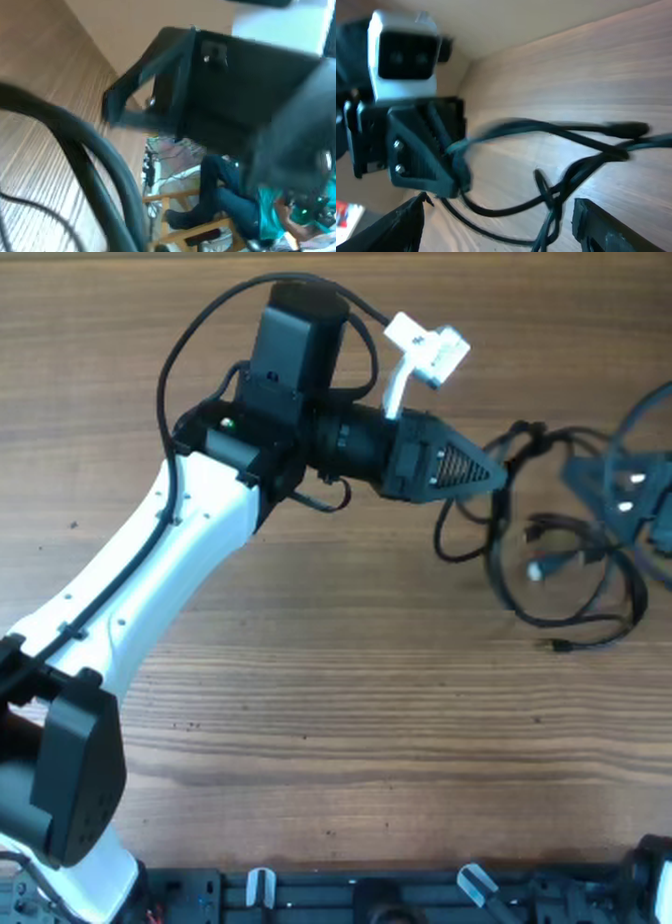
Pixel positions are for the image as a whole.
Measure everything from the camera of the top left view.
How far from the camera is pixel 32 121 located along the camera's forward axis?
0.474 meters

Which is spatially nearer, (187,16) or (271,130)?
(271,130)

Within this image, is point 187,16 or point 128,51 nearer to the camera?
point 187,16

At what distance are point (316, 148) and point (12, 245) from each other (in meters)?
0.344

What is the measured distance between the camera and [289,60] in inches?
6.95

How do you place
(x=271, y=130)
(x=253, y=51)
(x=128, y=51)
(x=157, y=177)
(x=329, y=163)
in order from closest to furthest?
1. (x=271, y=130)
2. (x=329, y=163)
3. (x=253, y=51)
4. (x=128, y=51)
5. (x=157, y=177)

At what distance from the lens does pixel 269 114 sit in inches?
7.42

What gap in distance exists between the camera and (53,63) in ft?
1.914

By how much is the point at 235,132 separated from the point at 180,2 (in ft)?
1.903

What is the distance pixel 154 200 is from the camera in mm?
2191

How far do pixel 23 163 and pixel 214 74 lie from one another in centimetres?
32.5

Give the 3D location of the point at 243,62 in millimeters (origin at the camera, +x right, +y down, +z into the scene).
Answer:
(42, -36, 190)

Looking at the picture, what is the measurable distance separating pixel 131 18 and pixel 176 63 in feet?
1.922

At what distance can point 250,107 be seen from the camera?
0.194 m

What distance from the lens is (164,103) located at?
0.672 ft

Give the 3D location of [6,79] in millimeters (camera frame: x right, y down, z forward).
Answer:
(-234, -68, 460)

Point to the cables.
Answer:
(69, 136)

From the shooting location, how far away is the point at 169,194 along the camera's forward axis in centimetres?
217.8
